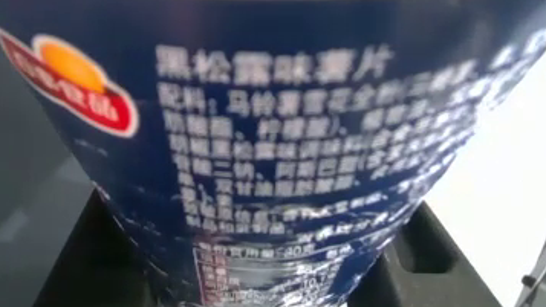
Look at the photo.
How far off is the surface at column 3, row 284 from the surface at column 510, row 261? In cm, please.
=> 40.8 cm
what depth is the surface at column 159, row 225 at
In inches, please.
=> 2.4 in
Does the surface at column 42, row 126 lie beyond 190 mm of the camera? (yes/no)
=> Yes
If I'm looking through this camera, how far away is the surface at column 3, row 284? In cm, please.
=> 22.6 cm
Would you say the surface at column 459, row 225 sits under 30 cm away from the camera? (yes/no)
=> No
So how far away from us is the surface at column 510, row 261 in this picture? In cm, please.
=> 46.3 cm
